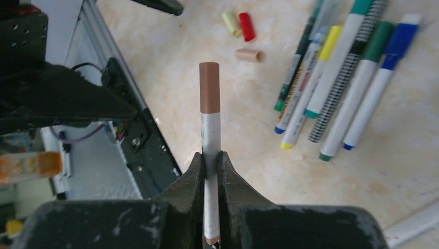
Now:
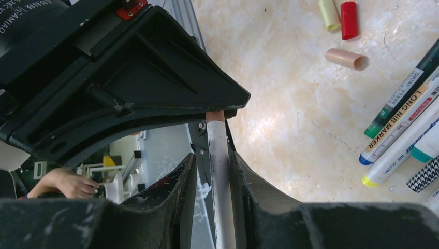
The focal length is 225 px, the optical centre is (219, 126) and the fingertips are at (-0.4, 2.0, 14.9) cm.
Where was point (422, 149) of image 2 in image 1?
[312, 109]
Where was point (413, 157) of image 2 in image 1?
[308, 117]
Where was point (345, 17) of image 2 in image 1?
[243, 24]
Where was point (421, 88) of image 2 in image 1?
[301, 66]
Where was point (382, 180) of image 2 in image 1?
[293, 142]
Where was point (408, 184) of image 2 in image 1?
[309, 139]
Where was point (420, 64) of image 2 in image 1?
[297, 50]
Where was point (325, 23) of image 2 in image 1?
[230, 30]
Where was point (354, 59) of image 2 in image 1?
[255, 54]
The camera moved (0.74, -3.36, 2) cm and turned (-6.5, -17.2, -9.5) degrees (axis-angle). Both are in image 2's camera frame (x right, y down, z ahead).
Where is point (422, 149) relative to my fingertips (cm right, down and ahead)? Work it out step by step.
Same point in image 1: (312, 109)
Lens distortion: small
Corrected for the turn = (312, 109) rotated by (6.5, 17.2, 9.5) degrees = (412, 102)
Disparity in y = 102 − 149 = -47 px
Pixels from centre = 102 − 126 = -24 px
Depth = (focal length × move down − pixels from centre × move ahead) ÷ disparity = (225 × (-3.36) − (-24) × 2) ÷ (-47) = (-756 − (-48)) ÷ (-47) = -708 ÷ (-47) = 15.1 cm
Right of the camera ≈ 13.9 cm
Down from the camera ≈ 1.6 cm
From the fingertips = (right, down, depth) − fingertips = (13.9, 1.6, 15.1) − (-0.4, 2.0, 14.9) = (14.3, -0.4, 0.2) cm
Between the fingers? no
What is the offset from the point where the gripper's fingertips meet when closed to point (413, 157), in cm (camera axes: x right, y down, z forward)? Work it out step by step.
Same point in image 1: (308, 117)
Lens distortion: small
Corrected for the turn = (308, 117) rotated by (6.5, 17.2, 9.5) degrees = (403, 111)
Disparity in y = 111 − 157 = -46 px
Pixels from centre = 111 − 126 = -15 px
Depth = (focal length × move down − pixels from centre × move ahead) ÷ disparity = (225 × (-3.36) − (-15) × 2) ÷ (-46) = (-756 − (-30)) ÷ (-46) = -726 ÷ (-46) = 15.8 cm
Right of the camera ≈ 13.9 cm
Down from the camera ≈ 2.2 cm
From the fingertips = (right, down, depth) − fingertips = (13.9, 2.2, 15.8) − (-0.4, 2.0, 14.9) = (14.3, 0.2, 0.9) cm
Between the fingers? no
